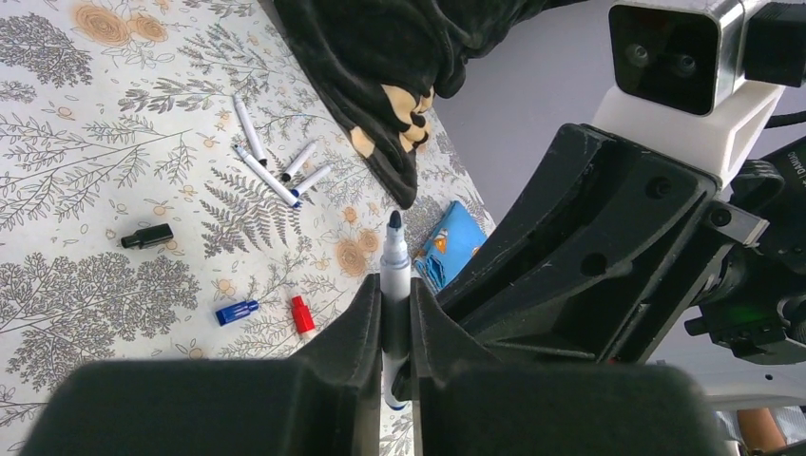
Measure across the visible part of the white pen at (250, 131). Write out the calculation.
Actual span ≈ 8.2 cm
Opposite edges: (236, 95), (263, 165)
Apparent span = √((263 − 236)² + (165 − 95)²) = 75 px
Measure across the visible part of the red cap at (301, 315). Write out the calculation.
Actual span ≈ 3.5 cm
Opposite edges: (295, 296), (307, 331)
Apparent span = √((307 − 295)² + (331 − 296)²) = 37 px
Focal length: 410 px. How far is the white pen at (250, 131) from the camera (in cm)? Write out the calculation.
Distance = focal length × actual span ÷ apparent span = 410 × 8.2 ÷ 75 = 44.8 cm
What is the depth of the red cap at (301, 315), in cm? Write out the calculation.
Distance = focal length × actual span ÷ apparent span = 410 × 3.5 ÷ 37 = 38.8 cm
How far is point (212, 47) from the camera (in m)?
0.432
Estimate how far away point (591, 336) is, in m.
0.159
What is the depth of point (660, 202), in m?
0.134
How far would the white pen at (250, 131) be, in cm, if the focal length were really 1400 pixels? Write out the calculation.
Distance = focal length × actual span ÷ apparent span = 1400 × 8.2 ÷ 75 = 153.1 cm
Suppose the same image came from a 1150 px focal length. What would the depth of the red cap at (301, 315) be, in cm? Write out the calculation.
Distance = focal length × actual span ÷ apparent span = 1150 × 3.5 ÷ 37 = 108.8 cm
